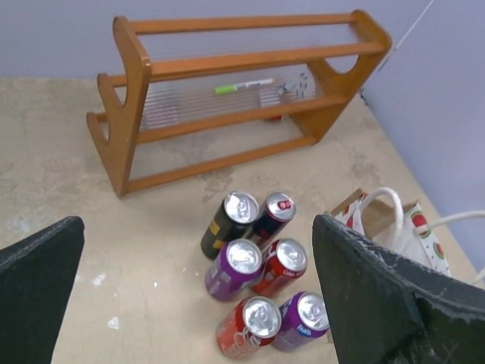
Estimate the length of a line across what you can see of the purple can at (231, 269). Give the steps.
Physical size ≈ 5.8 cm
Opposite edges: (216, 259), (251, 281)
Apparent size = √((251 - 216)² + (281 - 259)²) = 41 px
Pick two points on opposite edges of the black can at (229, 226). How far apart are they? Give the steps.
Physical size ≈ 5.1 cm
Opposite edges: (215, 214), (241, 236)
Apparent size = √((241 - 215)² + (236 - 214)²) = 34 px
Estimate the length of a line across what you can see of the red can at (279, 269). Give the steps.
Physical size ≈ 5.5 cm
Opposite edges: (263, 257), (293, 280)
Apparent size = √((293 - 263)² + (280 - 257)²) = 38 px
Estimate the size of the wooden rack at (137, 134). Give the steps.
Physical size ≈ 58.3 cm
Opposite edges: (87, 115), (387, 33)
Apparent size = √((387 - 87)² + (115 - 33)²) = 311 px
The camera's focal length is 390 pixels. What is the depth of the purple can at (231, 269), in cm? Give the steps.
Distance = focal length × physical size / apparent size = 390 × 5.8 / 41 = 55.2 cm
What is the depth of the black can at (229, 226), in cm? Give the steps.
Distance = focal length × physical size / apparent size = 390 × 5.1 / 34 = 58.5 cm
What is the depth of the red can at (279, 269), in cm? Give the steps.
Distance = focal length × physical size / apparent size = 390 × 5.5 / 38 = 56.4 cm
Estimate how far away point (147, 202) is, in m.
0.700
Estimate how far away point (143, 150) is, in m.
0.766
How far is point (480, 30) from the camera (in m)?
0.850
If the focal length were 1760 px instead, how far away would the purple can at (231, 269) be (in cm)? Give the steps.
Distance = focal length × physical size / apparent size = 1760 × 5.8 / 41 = 249.0 cm
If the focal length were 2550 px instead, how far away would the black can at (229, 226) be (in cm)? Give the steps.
Distance = focal length × physical size / apparent size = 2550 × 5.1 / 34 = 382.5 cm
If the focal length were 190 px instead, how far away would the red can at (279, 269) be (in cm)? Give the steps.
Distance = focal length × physical size / apparent size = 190 × 5.5 / 38 = 27.5 cm
